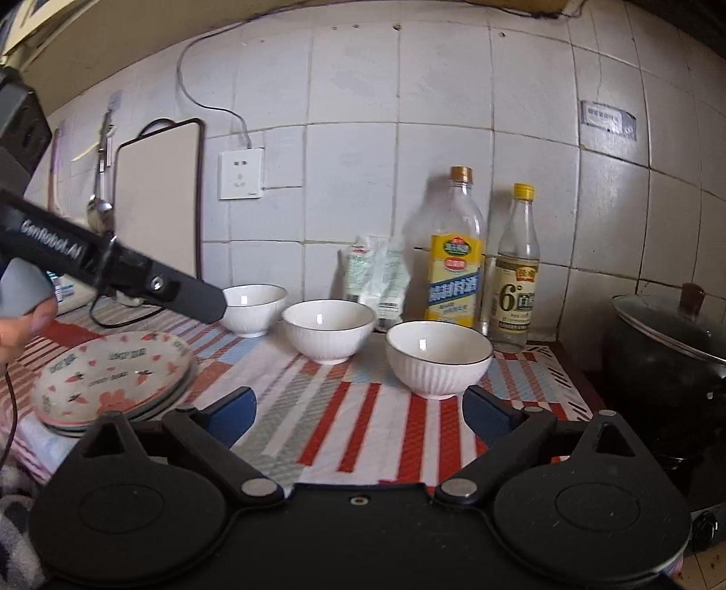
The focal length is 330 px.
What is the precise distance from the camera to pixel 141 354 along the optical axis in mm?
355

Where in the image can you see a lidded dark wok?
[667,345]

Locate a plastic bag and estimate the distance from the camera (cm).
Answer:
[377,277], 52.4 cm

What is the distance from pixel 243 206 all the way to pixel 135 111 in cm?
40.6

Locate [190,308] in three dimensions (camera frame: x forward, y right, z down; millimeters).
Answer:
(157, -85, -3)

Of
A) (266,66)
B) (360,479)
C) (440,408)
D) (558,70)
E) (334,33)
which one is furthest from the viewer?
(266,66)

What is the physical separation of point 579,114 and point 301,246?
1.764 ft

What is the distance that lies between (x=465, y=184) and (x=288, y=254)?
32.0cm

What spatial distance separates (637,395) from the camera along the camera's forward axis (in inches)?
11.65

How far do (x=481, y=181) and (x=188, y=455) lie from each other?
1.724 ft

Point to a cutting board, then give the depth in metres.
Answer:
(159, 200), 0.566 metres

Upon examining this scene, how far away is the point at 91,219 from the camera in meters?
0.565

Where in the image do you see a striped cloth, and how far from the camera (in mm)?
(363,409), 338 mm

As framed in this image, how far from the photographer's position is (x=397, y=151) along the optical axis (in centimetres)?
48.7

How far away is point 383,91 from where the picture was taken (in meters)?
0.458

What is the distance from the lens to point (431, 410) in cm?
33.6

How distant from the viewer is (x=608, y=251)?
0.451m

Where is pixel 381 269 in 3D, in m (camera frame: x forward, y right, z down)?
(0.527, 0.036, -0.070)

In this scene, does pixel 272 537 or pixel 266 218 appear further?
pixel 266 218

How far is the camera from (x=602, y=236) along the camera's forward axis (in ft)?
1.466

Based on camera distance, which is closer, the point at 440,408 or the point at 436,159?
the point at 440,408
